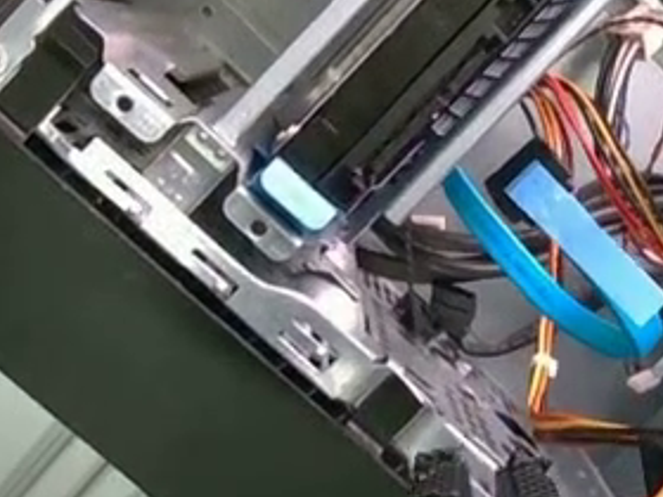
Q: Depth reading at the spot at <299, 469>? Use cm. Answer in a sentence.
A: From the lens, the spot at <299, 469> is about 18.9 centimeters away.
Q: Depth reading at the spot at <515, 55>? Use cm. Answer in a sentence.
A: From the lens, the spot at <515, 55> is about 19.9 centimeters away.
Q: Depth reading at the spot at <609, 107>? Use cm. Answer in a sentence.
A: From the lens, the spot at <609, 107> is about 31.3 centimeters away.
